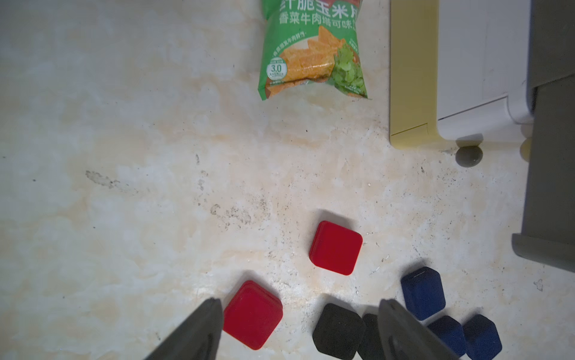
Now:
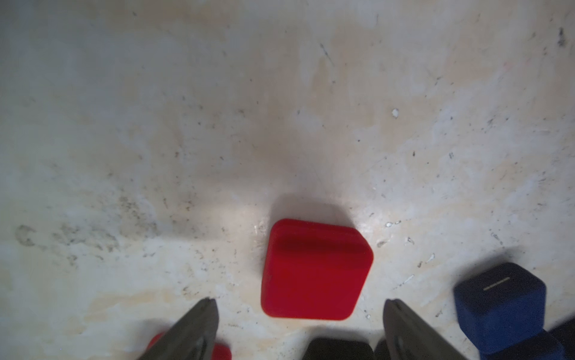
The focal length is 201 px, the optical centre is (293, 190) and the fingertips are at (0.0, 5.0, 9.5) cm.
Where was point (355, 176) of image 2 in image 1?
[354, 207]
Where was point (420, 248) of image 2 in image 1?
[382, 250]
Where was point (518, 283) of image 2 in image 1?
[428, 272]
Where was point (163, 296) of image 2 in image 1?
[258, 255]
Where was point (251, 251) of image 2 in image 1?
[306, 236]
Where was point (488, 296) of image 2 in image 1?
[415, 279]
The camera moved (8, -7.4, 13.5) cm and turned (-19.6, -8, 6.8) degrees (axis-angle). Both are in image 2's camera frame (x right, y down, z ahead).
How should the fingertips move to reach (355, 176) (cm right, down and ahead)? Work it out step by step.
In image 1: (354, 207)
Lens distortion: small
Without the rotation = (354, 207) rotated by (19.6, 8, -6.8) degrees = (387, 126)
Shift in y = 126 - 176 = -50 px
Pixels from centre = 126 - 190 = -64 px
Depth = (focal length × move down - pixels from centre × move ahead) / shift = (201 × (-7.4) - (-64) × 13.5) / (-50) = (-1487.4 - (-864)) / (-50) = -623.4 / (-50) = 12.5 cm
Right of the camera = (x - centre x) × depth / focal length = (355 - 293) × 12.5 / 201 = 3.9 cm
Down from the camera = (y - centre y) × depth / focal length = (176 - 190) × 12.5 / 201 = -0.9 cm
Offset = (right, down, depth) - fingertips = (3.9, -0.9, 12.5) - (0.0, 5.0, 9.5) = (3.9, -5.9, 3.0) cm
If I closed now, would that point be between the fingertips? no
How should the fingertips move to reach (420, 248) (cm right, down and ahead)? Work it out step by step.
In image 1: (382, 250)
Lens distortion: small
Without the rotation = (382, 250) rotated by (19.6, 8, -6.8) degrees = (417, 168)
Shift in y = 168 - 248 = -80 px
Pixels from centre = 168 - 190 = -22 px
Depth = (focal length × move down - pixels from centre × move ahead) / shift = (201 × (-7.4) - (-22) × 13.5) / (-80) = (-1487.4 - (-297)) / (-80) = -1190.4 / (-80) = 14.9 cm
Right of the camera ≈ 9.4 cm
Down from the camera ≈ 4.0 cm
Offset = (right, down, depth) - fingertips = (9.4, 4.0, 14.9) - (0.0, 5.0, 9.5) = (9.4, -1.0, 5.4) cm
If I closed now, would that point be between the fingertips? no
